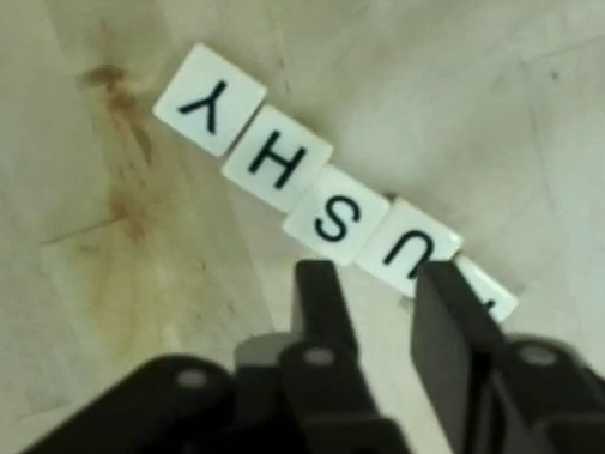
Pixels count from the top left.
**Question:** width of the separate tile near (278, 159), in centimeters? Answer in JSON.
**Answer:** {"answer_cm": 1.9}

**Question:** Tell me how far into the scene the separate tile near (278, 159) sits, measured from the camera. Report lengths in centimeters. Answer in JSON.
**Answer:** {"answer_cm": 19.5}

